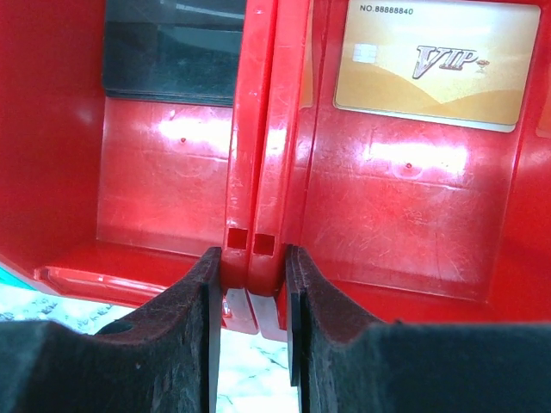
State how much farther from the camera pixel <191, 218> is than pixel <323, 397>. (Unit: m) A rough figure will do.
approximately 0.15 meters
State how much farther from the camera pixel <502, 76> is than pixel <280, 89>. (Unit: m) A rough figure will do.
approximately 0.05 meters
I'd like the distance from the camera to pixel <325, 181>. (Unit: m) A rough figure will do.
approximately 0.20 meters
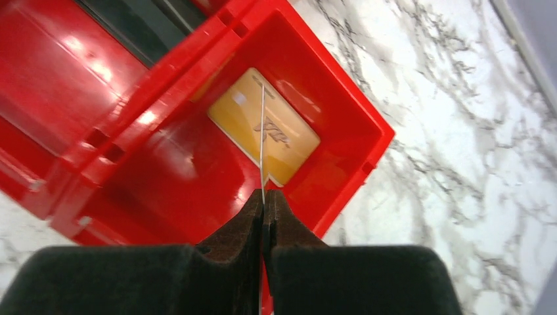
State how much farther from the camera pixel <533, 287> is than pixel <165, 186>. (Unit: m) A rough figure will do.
approximately 0.16 meters
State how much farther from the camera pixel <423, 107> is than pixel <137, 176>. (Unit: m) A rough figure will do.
approximately 0.11 meters
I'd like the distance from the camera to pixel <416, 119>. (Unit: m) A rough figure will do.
approximately 0.30 meters
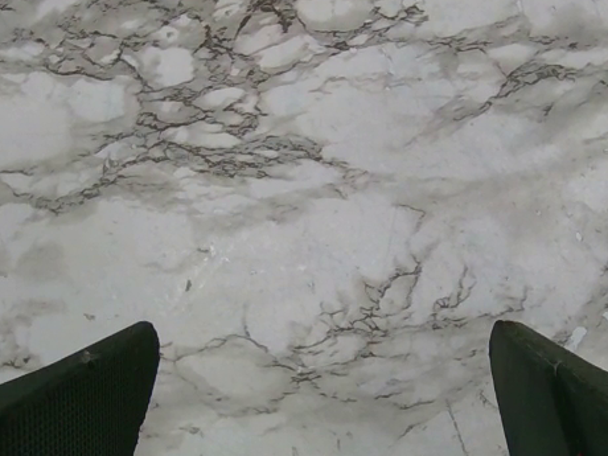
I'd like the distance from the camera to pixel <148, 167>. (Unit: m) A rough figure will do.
approximately 0.31 meters
